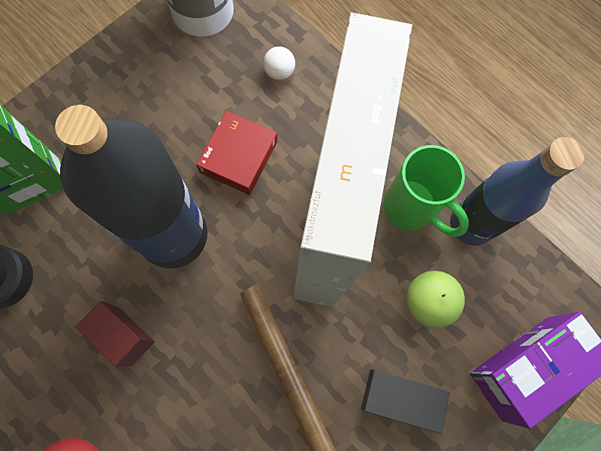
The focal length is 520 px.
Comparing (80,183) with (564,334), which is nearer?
(80,183)

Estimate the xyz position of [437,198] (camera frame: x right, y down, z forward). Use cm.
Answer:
(17.2, -3.4, 65.6)

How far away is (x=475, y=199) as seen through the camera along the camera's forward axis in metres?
0.583

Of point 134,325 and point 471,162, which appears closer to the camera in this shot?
point 134,325

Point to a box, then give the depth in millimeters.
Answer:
(237, 152), 655 millimeters

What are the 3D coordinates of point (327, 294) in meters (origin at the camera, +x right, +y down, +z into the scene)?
(0.028, 0.071, 0.541)

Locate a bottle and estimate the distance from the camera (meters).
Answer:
(130, 186), 0.405 meters

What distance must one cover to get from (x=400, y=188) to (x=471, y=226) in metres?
0.105

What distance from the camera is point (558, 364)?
1.826ft

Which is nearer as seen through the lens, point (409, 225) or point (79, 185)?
point (79, 185)

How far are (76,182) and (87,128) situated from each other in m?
0.061

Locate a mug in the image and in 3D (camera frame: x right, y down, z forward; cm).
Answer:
(429,183), at (16.3, -5.4, 66.0)

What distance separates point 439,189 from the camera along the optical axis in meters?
0.643

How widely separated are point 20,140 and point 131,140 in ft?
0.695

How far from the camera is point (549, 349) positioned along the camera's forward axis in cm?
56.0

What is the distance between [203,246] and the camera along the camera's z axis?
650mm

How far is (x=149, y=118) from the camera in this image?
2.282 ft

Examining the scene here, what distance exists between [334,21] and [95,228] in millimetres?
1193

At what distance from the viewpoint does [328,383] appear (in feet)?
2.020

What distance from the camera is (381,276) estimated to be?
0.650 meters
